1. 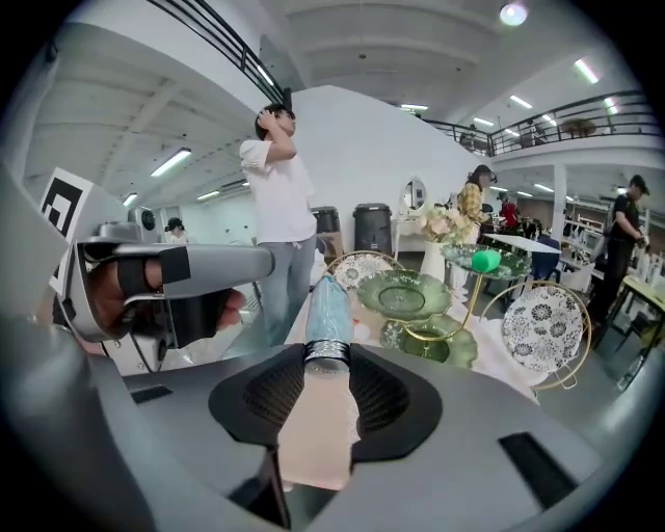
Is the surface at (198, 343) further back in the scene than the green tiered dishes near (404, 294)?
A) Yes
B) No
A)
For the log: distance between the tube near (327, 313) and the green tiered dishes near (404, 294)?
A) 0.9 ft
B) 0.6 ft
A)
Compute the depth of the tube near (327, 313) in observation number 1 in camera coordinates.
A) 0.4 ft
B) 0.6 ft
A)
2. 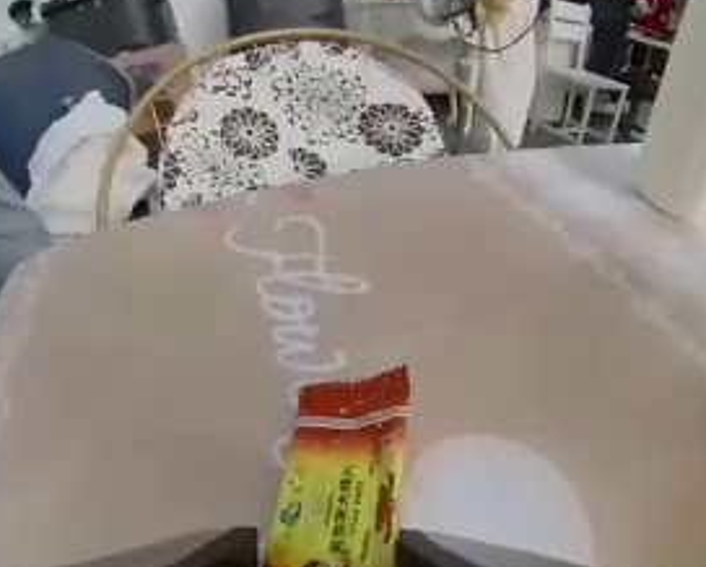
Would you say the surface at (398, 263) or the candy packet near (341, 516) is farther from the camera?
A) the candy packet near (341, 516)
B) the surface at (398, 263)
B)
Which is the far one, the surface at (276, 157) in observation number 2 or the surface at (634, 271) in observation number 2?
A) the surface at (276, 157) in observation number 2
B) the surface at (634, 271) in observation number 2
A)
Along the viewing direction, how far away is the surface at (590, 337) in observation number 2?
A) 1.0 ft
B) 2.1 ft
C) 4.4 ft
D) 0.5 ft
D)
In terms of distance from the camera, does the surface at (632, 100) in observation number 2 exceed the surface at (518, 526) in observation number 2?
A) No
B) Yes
B)
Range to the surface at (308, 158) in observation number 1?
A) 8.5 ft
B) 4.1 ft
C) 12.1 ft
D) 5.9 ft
A)
